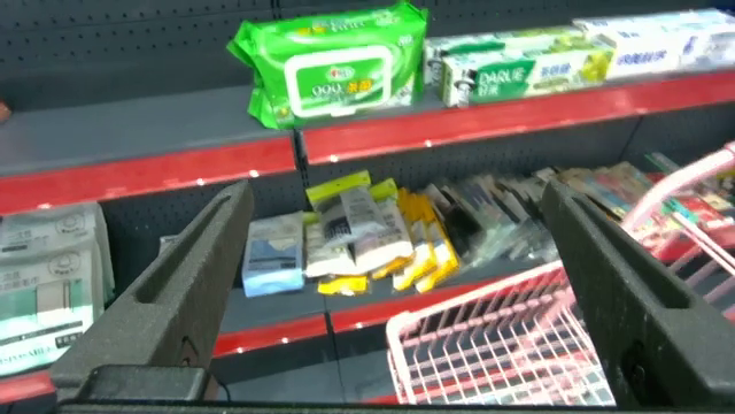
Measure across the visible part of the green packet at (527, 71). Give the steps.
Physical span: about 6.0 cm
Opposite edges: (524, 50), (531, 96)
Span in pixels = sqrt((531 - 524)^2 + (96 - 50)^2) = 47 px
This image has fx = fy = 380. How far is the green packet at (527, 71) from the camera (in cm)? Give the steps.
Depth = focal length * physical span / span in pixels = 380 * 6.0 / 47 = 48.5 cm
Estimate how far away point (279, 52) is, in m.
0.38
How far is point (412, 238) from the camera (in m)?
0.87
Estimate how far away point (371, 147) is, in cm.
47.2
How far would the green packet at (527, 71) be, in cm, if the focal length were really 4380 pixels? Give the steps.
Depth = focal length * physical span / span in pixels = 4380 * 6.0 / 47 = 559.1 cm
